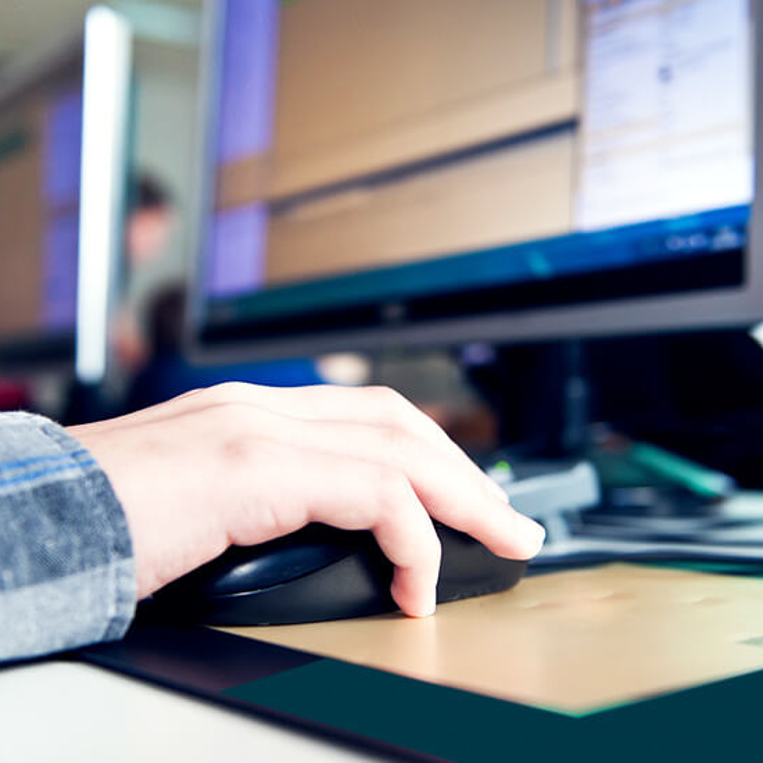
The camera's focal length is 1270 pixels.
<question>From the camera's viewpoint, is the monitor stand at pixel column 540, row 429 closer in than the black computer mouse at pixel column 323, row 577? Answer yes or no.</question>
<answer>No.</answer>
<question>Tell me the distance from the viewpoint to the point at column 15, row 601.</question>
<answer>34.5 centimeters.</answer>
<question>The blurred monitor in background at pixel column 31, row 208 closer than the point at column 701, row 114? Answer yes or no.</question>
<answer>No.</answer>
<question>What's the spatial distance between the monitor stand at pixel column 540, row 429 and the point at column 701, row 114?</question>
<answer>22.2 centimeters.</answer>
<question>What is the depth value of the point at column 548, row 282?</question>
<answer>56.8 centimeters.</answer>
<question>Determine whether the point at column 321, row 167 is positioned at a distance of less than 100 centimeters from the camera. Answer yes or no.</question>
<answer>Yes.</answer>
